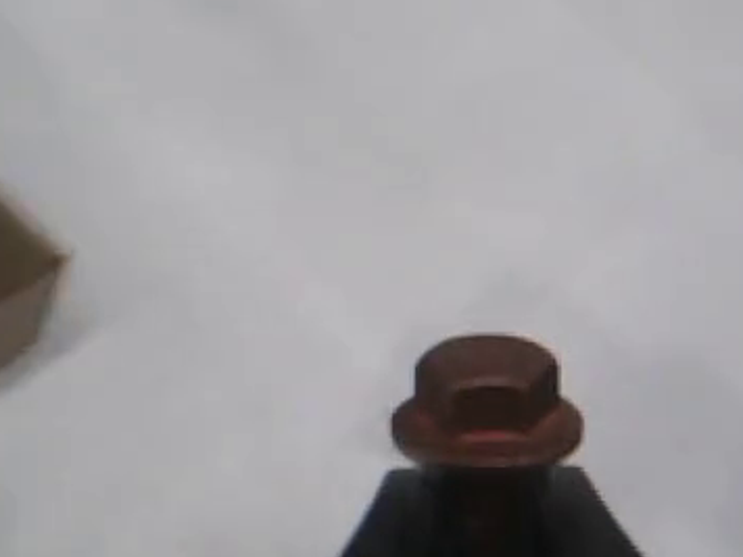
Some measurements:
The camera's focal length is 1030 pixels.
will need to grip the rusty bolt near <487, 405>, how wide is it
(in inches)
0.6in
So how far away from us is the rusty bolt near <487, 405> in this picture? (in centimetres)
9.9cm
